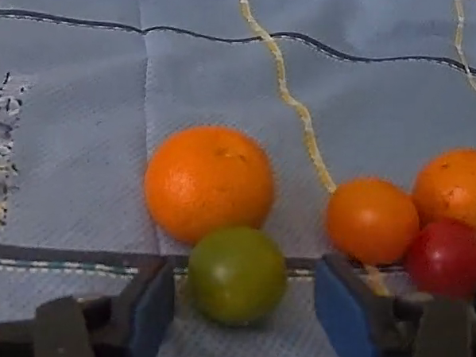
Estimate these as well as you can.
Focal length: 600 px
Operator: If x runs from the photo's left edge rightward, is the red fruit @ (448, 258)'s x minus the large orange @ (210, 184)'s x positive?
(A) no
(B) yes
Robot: (B) yes
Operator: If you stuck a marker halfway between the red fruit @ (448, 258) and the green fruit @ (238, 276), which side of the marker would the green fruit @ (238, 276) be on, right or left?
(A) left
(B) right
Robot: (A) left
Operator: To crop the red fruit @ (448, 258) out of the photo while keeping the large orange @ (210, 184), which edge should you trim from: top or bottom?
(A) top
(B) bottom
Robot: (B) bottom
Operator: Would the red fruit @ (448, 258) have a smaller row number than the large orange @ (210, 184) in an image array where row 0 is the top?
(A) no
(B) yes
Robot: (A) no
